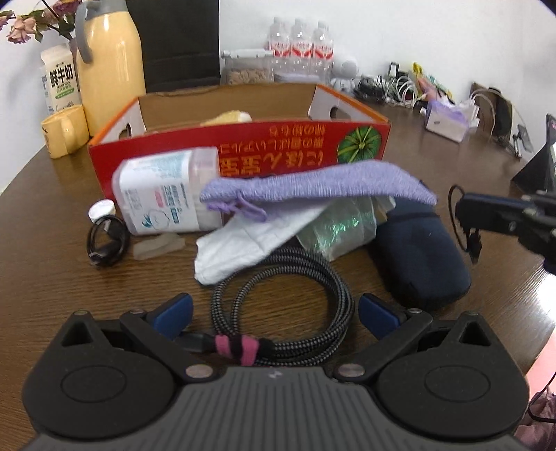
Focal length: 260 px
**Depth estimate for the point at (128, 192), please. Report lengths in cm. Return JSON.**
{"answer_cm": 17.1}

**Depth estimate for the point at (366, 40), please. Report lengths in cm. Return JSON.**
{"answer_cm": 62.6}

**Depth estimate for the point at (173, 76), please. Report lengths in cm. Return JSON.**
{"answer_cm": 49.5}

